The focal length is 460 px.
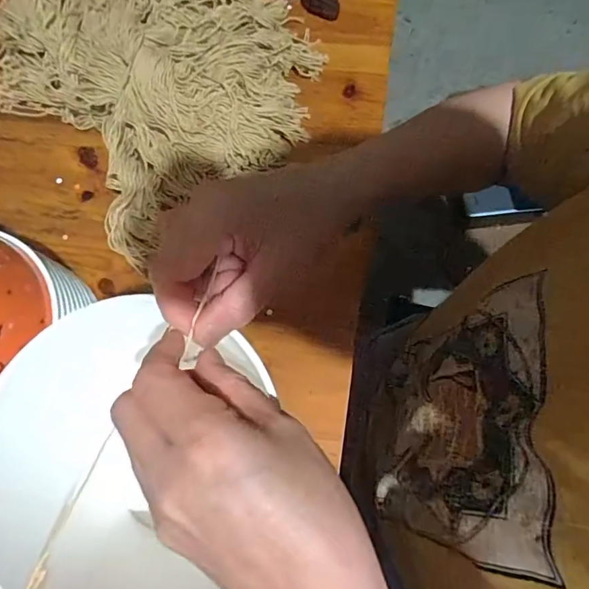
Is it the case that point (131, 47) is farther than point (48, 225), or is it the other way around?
point (48, 225)

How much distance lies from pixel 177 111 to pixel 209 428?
317 mm

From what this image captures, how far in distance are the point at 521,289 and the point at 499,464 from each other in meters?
0.10

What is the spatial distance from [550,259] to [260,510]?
0.690 ft

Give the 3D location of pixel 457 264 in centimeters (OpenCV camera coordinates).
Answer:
(25.7, -4.7, 70.2)

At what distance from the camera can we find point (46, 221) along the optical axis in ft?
1.43

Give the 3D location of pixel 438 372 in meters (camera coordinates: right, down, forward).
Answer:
(0.109, 0.058, 0.340)

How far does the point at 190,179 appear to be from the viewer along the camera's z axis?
1.332ft

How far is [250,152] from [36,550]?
318 mm

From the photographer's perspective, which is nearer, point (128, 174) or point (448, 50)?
point (128, 174)

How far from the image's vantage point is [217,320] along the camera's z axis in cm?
23.4

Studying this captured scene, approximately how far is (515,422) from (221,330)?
0.17m

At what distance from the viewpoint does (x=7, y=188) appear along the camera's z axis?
449 mm

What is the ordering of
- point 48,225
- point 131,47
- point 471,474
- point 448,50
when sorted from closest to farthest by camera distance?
point 471,474, point 131,47, point 48,225, point 448,50

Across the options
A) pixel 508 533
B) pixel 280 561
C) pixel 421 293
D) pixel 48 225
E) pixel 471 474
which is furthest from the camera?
pixel 421 293

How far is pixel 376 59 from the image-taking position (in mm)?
455

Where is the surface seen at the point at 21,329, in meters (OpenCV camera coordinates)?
(-0.173, 0.022, 0.304)

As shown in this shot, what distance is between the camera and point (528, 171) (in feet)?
1.12

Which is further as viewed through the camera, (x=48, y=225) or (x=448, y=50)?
(x=448, y=50)

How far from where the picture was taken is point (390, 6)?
1.543 ft

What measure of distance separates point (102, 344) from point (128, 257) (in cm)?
12.6

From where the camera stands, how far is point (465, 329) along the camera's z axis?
0.32 metres

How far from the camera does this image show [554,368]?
235 mm
